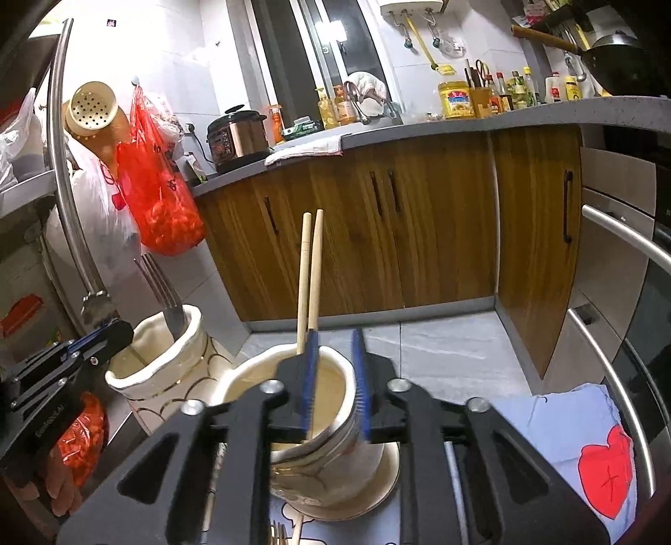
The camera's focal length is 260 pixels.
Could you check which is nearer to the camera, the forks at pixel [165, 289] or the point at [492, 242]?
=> The forks at pixel [165, 289]
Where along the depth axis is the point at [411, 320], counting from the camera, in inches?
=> 43.1 in
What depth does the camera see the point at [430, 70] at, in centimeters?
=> 97.0 cm
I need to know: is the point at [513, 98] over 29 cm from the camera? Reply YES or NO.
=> YES
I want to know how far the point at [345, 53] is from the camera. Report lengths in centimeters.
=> 115.1 cm
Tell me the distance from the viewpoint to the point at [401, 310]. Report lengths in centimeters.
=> 105.6 cm
